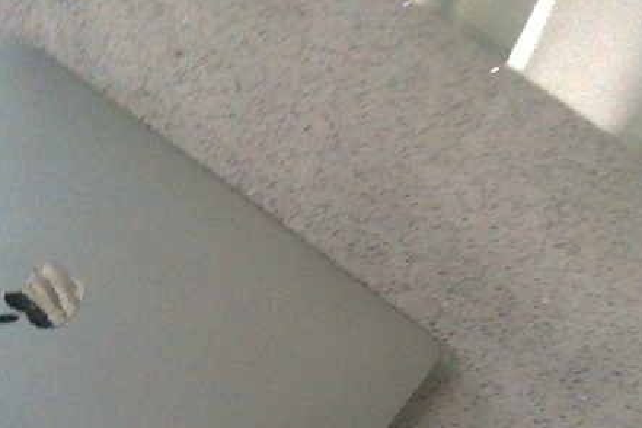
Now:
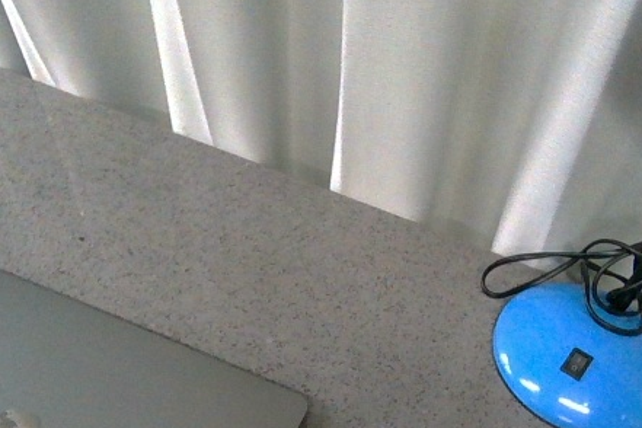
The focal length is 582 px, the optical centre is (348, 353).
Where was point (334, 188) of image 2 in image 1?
[515, 63]
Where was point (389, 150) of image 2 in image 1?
[620, 22]
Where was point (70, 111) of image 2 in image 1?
out of view
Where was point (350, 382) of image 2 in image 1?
[493, 332]
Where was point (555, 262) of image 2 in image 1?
out of view
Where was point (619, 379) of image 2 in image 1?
out of view
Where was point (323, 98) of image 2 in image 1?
out of view
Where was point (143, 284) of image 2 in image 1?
[247, 133]
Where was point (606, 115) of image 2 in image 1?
out of view
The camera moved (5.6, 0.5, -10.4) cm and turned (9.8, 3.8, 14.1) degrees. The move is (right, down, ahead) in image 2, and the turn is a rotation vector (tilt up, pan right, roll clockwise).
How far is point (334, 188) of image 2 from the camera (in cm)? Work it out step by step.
In image 1: (515, 63)
Lens distortion: small
With the camera's turn undone = (515, 63) rotated by (-9.8, -3.8, -14.1) degrees = (407, 156)
Disparity in x = 407 - 334 = 73 px
Pixels from centre = 407 - 348 = 59 px
Depth = (focal length * move right - pixels from centre * move ahead) / disparity = (582 * 5.6 - 59 * (-10.4)) / 73 = (3259.2 - (-613.6)) / 73 = 3872.8 / 73 = 53.1 cm
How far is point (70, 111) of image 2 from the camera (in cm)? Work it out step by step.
In image 1: out of view, so can't triangulate
Depth by eye: about 56.8 cm
